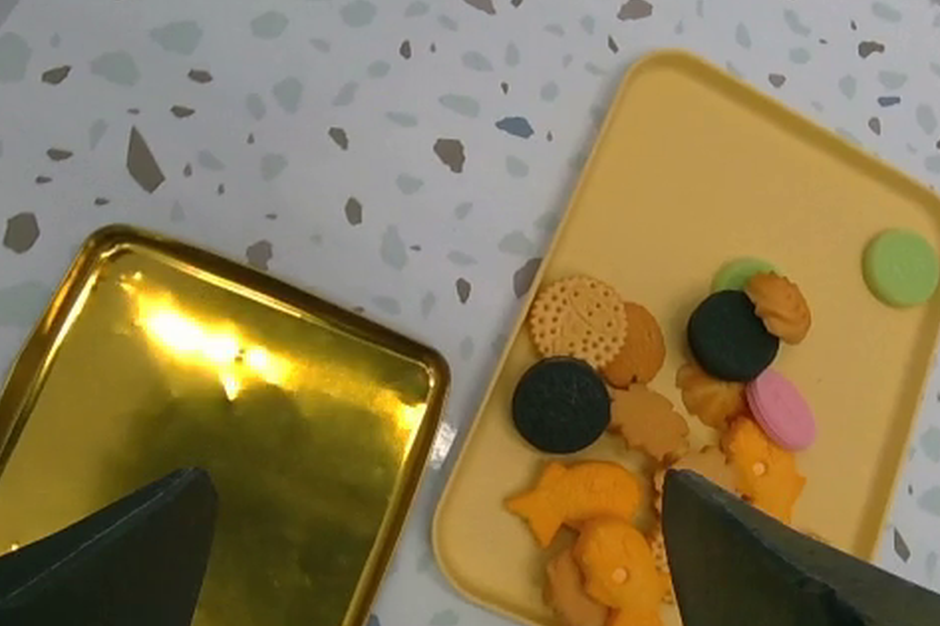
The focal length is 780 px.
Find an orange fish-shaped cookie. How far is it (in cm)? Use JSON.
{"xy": [587, 489], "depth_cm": 36.1}
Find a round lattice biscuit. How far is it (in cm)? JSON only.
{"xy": [577, 318], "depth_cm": 37.4}
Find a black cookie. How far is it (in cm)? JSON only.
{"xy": [559, 410], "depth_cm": 36.1}
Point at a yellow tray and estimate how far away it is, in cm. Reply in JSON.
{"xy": [706, 175], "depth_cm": 42.1}
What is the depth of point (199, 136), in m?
0.37
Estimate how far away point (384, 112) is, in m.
0.39
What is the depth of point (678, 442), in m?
0.37
